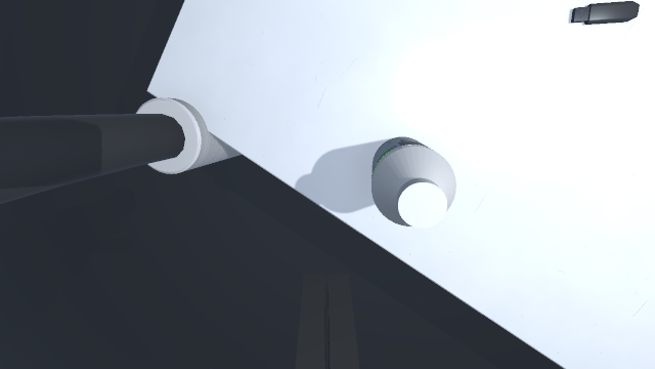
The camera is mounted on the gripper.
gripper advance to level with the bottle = 9.3 centimeters
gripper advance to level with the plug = 23.7 centimeters
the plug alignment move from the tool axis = right by 25.8 centimeters, up by 10.3 centimeters
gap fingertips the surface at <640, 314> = 43.7 centimeters
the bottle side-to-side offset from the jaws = right by 5.7 centimeters
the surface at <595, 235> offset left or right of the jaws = right by 29.3 centimeters
